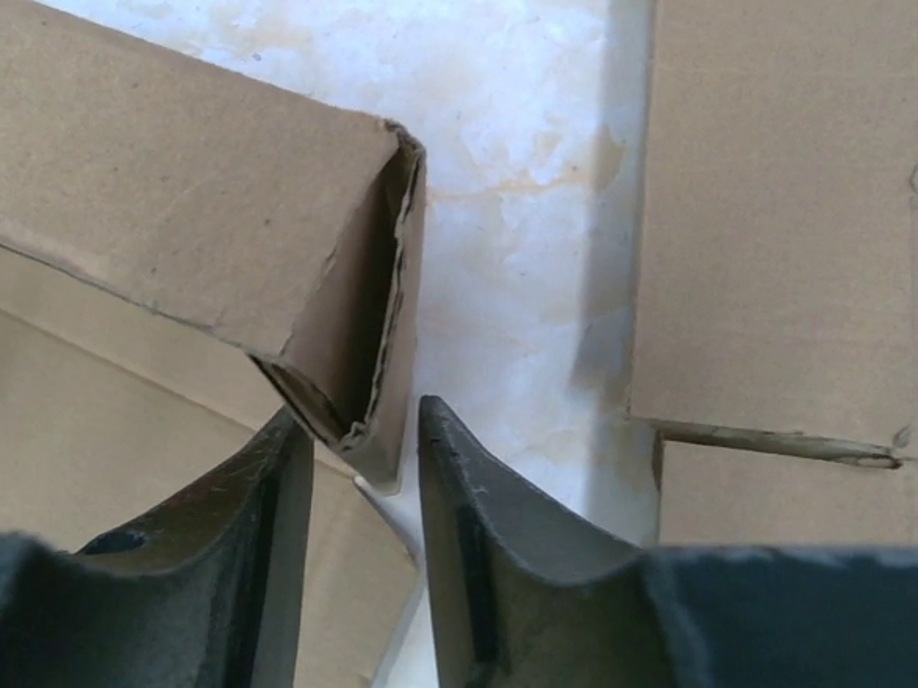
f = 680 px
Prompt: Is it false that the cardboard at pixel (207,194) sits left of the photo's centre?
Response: no

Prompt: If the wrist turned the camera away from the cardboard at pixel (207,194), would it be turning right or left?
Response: right

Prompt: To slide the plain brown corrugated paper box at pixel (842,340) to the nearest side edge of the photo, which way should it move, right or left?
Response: right

